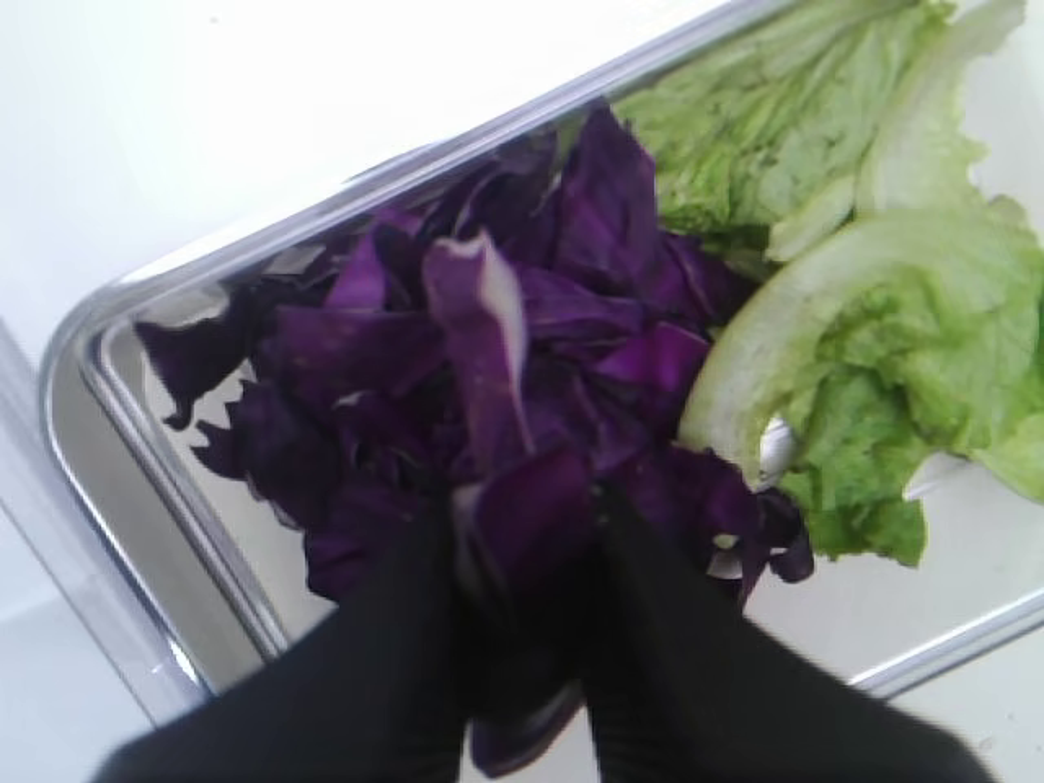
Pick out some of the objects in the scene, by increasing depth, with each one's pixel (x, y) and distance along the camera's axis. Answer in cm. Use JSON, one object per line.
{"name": "green lettuce leaf", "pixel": [774, 124], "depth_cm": 16.2}
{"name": "green lettuce leaf", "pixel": [920, 157], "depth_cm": 16.5}
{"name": "green lettuce leaf", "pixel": [904, 336], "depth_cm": 16.9}
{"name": "metal tray", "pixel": [212, 566], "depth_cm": 18.7}

